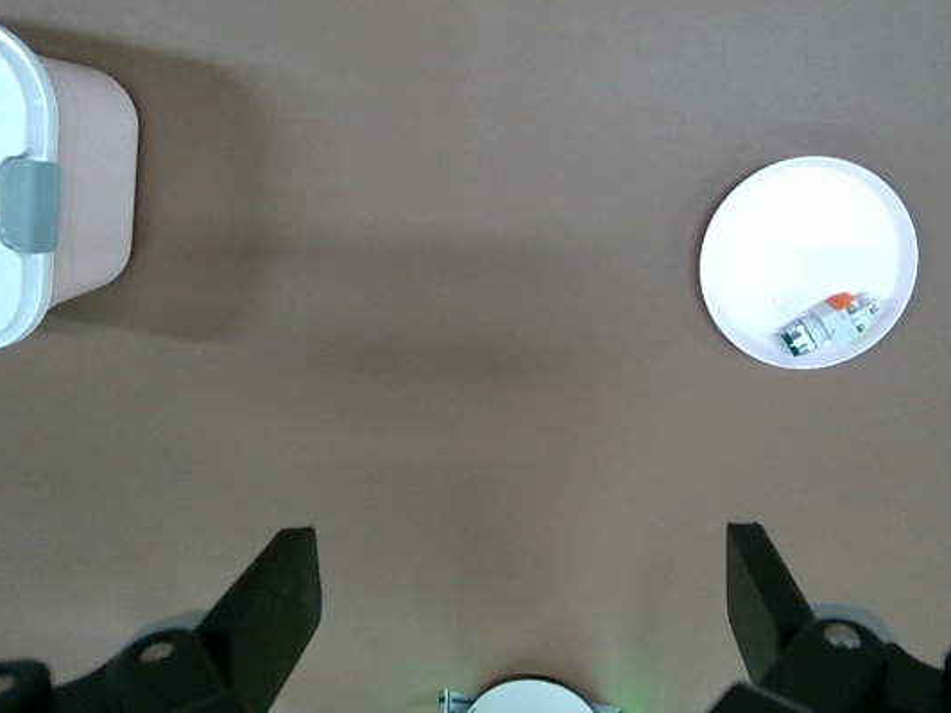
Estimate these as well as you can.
- Can you tell me if the white plate near (x=812, y=228) is right or left of the white lid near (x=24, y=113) in this shot?
A. left
B. right
- B. right
- Is the white plate near (x=812, y=228) narrow enough to go between the gripper's fingers at their full opening of 10 cm?
A. Yes
B. No
- B. No
- in the picture, is the white plate near (x=812, y=228) down or up relative to the white lid?
A. down
B. up
- A. down
